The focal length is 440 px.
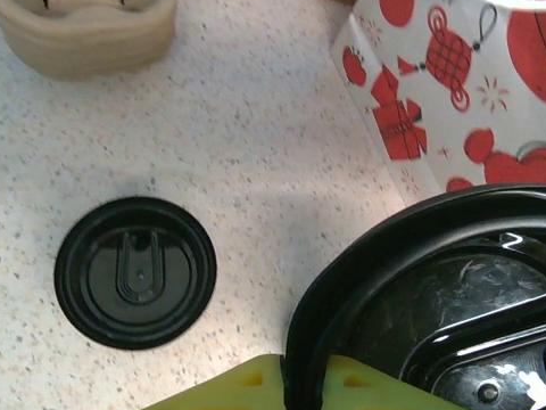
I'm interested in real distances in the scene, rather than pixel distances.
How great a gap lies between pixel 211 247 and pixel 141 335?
6.3 centimetres

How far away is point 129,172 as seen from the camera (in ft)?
1.085

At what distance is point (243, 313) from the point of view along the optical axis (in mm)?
321

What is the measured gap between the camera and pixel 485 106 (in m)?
0.257

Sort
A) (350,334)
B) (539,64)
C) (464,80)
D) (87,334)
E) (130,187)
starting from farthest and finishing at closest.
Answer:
(130,187) → (464,80) → (87,334) → (539,64) → (350,334)

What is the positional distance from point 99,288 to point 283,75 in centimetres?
22.7

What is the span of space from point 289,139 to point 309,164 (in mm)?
27

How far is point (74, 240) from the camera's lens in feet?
0.837

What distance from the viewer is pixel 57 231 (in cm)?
30.9

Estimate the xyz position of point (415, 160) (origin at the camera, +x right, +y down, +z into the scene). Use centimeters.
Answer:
(11.0, -3.4, 33.5)

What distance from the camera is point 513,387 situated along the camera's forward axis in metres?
0.100

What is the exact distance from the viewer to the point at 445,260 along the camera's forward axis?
9.3 centimetres

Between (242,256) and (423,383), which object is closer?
(423,383)

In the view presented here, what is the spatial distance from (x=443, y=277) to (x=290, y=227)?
0.253 m

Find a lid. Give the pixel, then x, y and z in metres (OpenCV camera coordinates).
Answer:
(480, 321), at (0.047, 0.027, 0.097)

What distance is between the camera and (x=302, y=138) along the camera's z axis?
36.9 cm

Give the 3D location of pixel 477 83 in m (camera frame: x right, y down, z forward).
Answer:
(0.121, -0.072, 0.256)

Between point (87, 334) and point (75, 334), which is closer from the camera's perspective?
point (87, 334)
